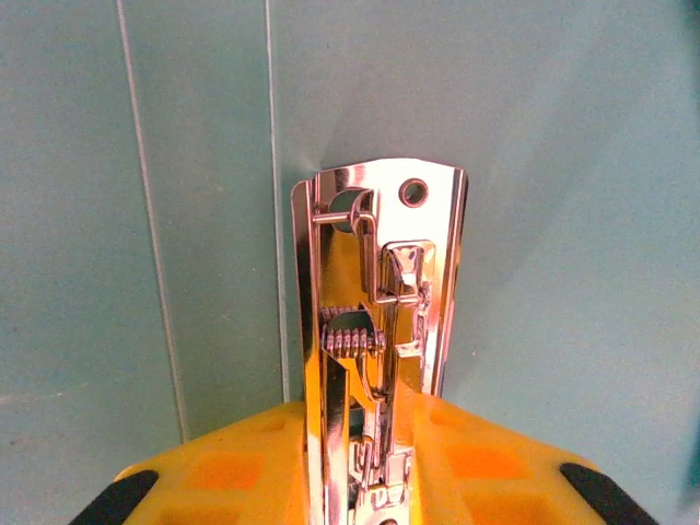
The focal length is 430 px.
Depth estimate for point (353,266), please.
79 millimeters
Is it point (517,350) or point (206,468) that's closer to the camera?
point (206,468)
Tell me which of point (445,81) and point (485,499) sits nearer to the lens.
point (485,499)
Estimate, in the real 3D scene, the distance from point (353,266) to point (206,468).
41 millimeters
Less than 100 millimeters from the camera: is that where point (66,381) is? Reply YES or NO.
YES
